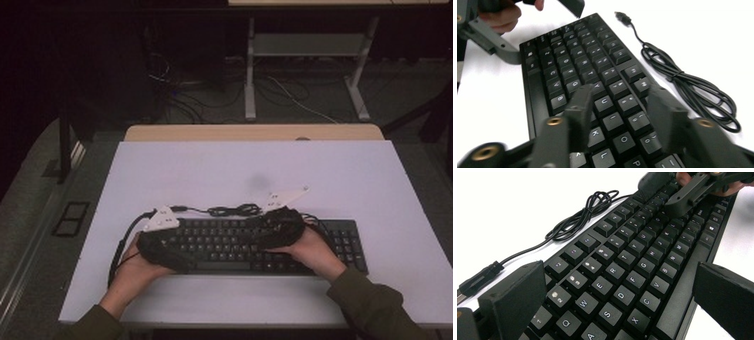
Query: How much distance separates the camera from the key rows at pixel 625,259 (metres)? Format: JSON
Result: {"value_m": 0.143}
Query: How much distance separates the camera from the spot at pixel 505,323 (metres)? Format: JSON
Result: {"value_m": 0.059}
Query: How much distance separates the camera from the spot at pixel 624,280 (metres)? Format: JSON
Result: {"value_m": 0.131}
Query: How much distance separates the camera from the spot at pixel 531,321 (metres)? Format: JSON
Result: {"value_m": 0.103}
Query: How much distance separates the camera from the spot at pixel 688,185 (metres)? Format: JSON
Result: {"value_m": 0.135}
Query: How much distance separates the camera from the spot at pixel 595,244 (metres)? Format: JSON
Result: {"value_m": 0.152}
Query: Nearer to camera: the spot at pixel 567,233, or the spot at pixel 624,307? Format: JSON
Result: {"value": "spot at pixel 624,307"}
